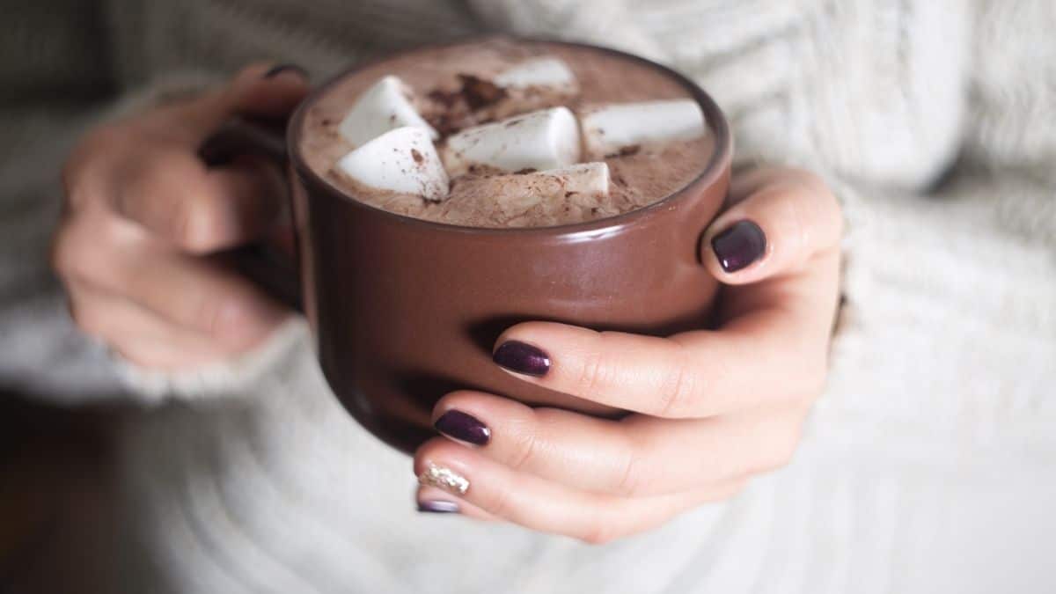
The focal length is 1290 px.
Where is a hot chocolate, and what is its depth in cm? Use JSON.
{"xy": [507, 133], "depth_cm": 30.4}
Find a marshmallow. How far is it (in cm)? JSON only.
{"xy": [517, 143], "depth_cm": 30.2}
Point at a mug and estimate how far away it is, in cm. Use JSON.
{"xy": [475, 280], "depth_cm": 28.0}
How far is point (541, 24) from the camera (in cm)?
41.2
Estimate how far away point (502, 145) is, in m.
0.30
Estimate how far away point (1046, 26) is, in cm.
41.3
